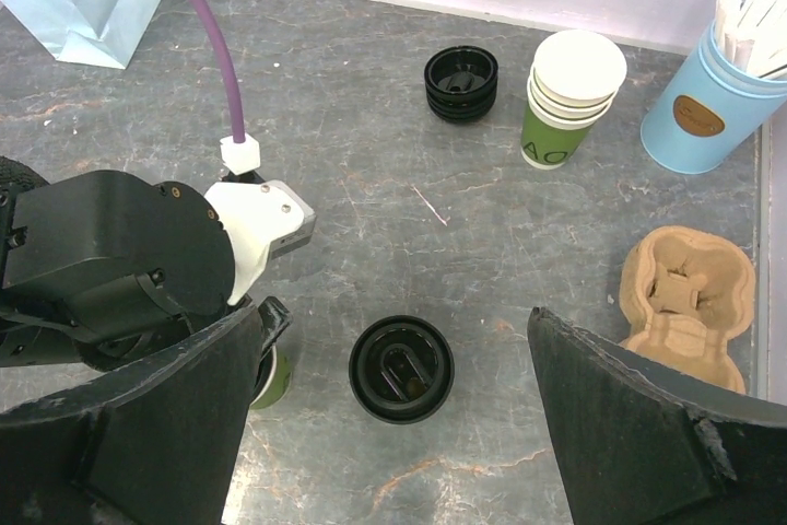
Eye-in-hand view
### Picture a shutter sliding down over the image from the top. Which gets covered first: the brown pulp cup carrier at (689,270) or the lid at (399,358)?
The brown pulp cup carrier

### Shifting the gripper to the camera's right: is that moving closer to the brown pulp cup carrier at (689,270)?
Yes

### If grasping right here misses the brown pulp cup carrier at (689,270), was the gripper too far to the right or left in the camera view?
Left

